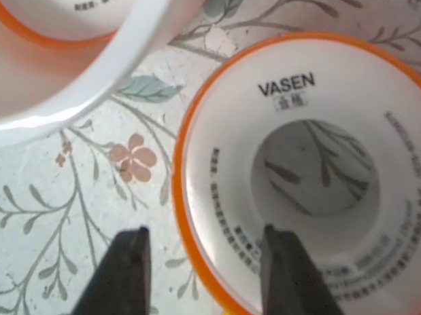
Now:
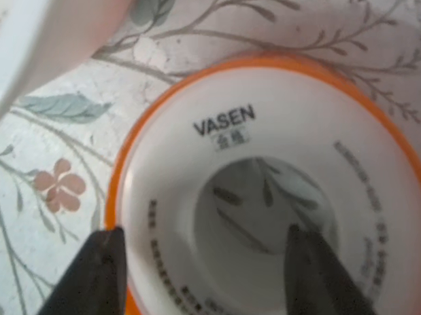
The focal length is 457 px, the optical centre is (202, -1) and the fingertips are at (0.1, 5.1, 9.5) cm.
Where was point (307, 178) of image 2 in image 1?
[362, 160]
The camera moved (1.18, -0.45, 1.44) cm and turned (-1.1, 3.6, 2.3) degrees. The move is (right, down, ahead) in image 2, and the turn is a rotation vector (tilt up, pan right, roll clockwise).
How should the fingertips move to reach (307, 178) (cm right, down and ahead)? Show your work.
Match in image 1: (362, 160)
Lens distortion: small
With the camera's turn undone = (362, 160) rotated by (1.1, -3.6, -2.3) degrees = (335, 141)
Shift in y = 141 - 178 = -37 px
Pixels from centre = 141 - (-1) = 142 px
Depth = (focal length * move down - pixels from centre * move ahead) / shift = (457 * (-0.45) - 142 * 1.44) / (-37) = (-205.65 - 204.48) / (-37) = -410.13 / (-37) = 11.1 cm
Right of the camera ≈ 2.6 cm
Down from the camera ≈ 4.0 cm
From the fingertips = (right, down, depth) - fingertips = (2.6, 4.0, 11.1) - (0.1, 5.1, 9.5) = (2.5, -1.1, 1.6) cm
Would closing now pinch that exact spot? no
